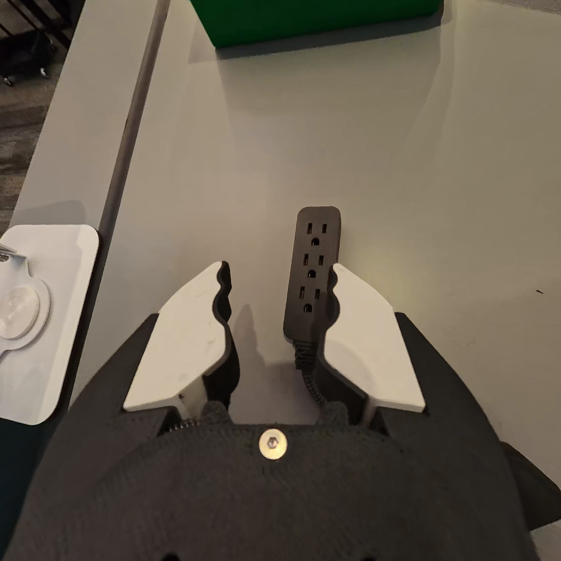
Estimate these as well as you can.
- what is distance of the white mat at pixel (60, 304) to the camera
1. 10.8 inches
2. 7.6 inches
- 1
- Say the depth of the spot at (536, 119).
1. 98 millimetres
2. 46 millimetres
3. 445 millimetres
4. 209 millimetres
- 4
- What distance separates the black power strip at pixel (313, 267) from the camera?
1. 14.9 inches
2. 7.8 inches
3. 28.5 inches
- 2
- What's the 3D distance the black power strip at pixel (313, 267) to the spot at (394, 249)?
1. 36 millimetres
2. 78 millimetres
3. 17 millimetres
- 2
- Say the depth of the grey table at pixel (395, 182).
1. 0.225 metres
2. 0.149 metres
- 1
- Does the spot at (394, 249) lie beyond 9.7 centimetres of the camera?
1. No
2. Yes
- 2
